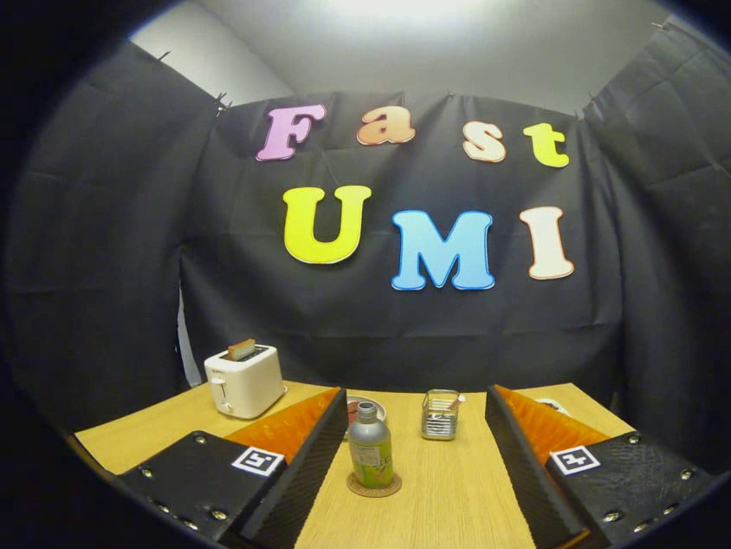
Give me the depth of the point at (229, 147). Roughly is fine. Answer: Roughly 112 cm.
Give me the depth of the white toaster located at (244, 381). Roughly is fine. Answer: Roughly 56 cm.
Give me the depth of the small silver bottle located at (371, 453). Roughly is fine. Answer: Roughly 31 cm.
